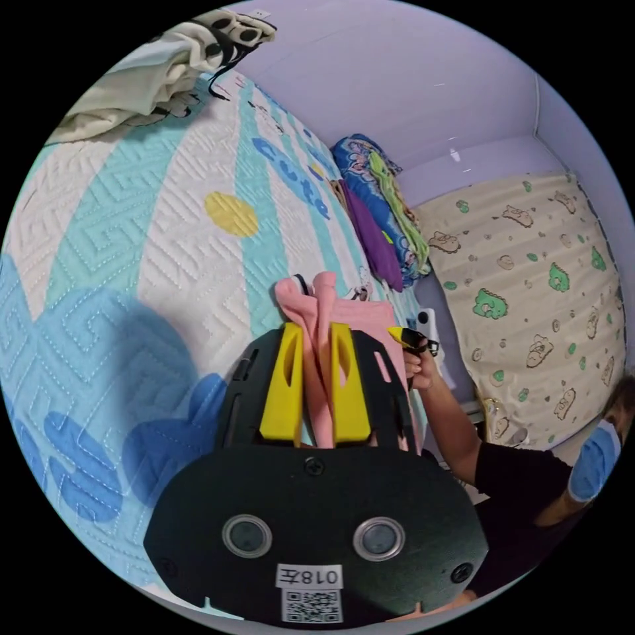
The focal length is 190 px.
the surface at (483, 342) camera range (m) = 1.15
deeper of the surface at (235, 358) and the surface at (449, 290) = surface at (449, 290)
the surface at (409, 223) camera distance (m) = 1.01
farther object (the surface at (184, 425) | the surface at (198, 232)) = surface at (198, 232)
